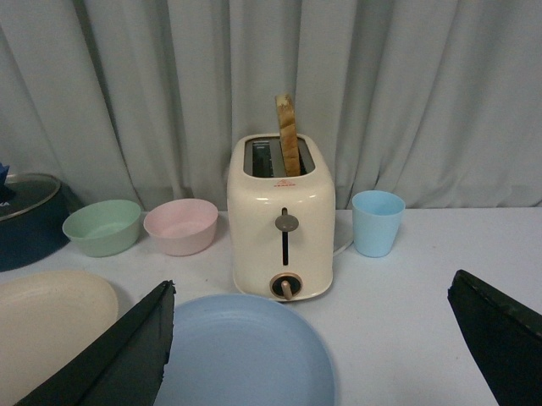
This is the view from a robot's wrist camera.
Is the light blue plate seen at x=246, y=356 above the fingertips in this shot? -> No.
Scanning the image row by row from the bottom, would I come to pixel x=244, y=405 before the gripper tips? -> Yes.
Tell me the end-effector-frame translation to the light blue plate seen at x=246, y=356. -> Looks like 35 millimetres to the left, 253 millimetres down and 158 millimetres forward.
